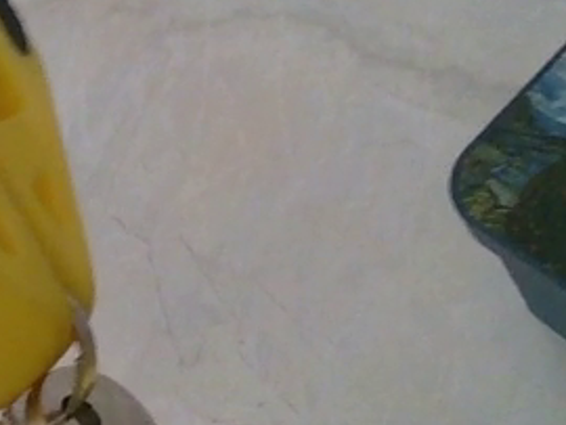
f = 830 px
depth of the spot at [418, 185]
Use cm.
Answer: About 30.5 cm from the camera.
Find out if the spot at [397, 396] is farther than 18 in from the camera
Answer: No
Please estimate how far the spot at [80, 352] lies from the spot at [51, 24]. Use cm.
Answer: ~40.3 cm
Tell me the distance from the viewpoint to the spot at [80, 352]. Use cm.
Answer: Looks like 8.3 cm.
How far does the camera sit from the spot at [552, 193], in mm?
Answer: About 200 mm.
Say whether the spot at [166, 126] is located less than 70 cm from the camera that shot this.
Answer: Yes
